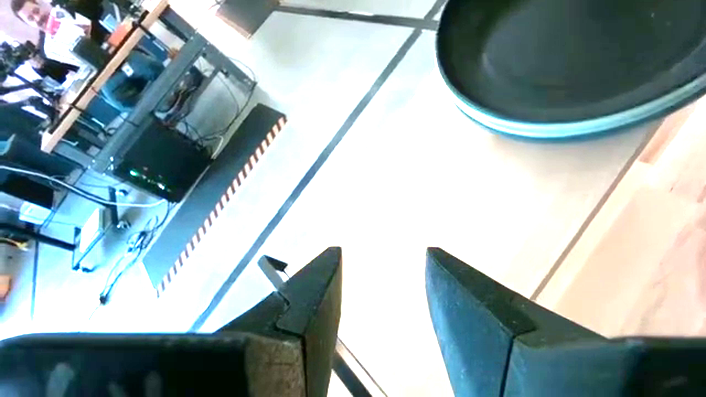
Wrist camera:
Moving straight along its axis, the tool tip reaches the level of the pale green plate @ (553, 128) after 132 millimeters.
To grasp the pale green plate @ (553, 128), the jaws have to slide right.
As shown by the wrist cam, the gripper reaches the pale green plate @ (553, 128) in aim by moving up.
